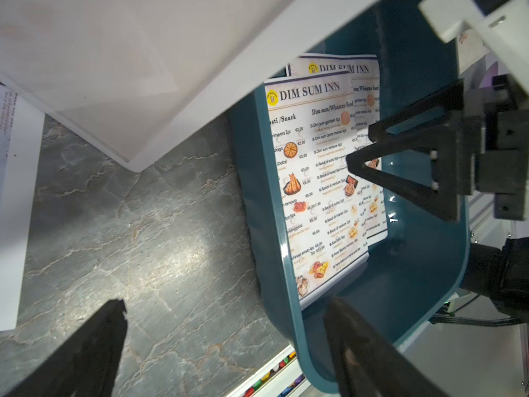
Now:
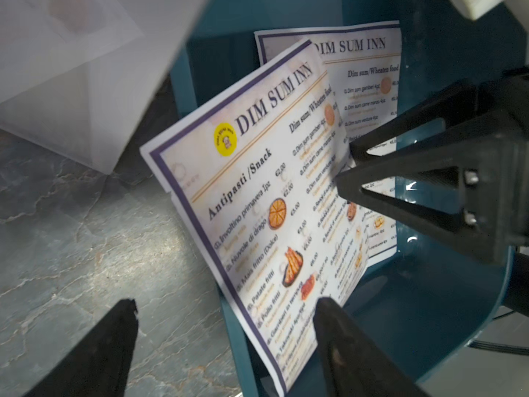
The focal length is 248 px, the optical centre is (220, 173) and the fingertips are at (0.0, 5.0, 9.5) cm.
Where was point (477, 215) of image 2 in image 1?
[439, 182]
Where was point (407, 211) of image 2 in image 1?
[393, 181]
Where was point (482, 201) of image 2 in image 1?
[441, 172]
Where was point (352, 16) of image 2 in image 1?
[341, 50]
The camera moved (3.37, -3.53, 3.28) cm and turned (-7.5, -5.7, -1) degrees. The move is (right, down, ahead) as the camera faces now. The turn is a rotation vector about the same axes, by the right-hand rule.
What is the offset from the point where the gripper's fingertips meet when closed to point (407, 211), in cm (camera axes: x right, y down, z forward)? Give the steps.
Same point in image 1: (393, 181)
Lens distortion: small
With the camera's turn undone = (393, 181) rotated by (7.5, 5.7, 1) degrees = (433, 151)
Disparity in y = 151 - 211 = -60 px
Pixels from centre = 151 - 173 = -22 px
Depth = (focal length * move down - pixels from centre * move ahead) / disparity = (248 * (-3.53) - (-22) * 3.28) / (-60) = (-875.44 - (-72.16)) / (-60) = -803.28 / (-60) = 13.4 cm
Right of the camera ≈ 10.1 cm
Down from the camera ≈ 1.9 cm
Offset = (right, down, depth) - fingertips = (10.1, 1.9, 13.4) - (0.0, 5.0, 9.5) = (10.1, -3.1, 3.9) cm
Would the fingertips close on that exact spot? no
